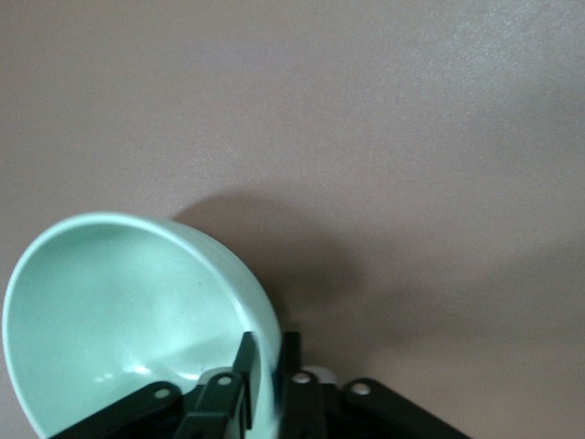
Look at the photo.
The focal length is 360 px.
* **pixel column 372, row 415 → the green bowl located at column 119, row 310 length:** 14.3 centimeters
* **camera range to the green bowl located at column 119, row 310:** 18.4 centimeters
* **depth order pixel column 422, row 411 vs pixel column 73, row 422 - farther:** pixel column 73, row 422
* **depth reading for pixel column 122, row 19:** 18.4 centimeters
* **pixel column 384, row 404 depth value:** 10.2 centimeters
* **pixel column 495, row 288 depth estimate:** 16.2 centimeters
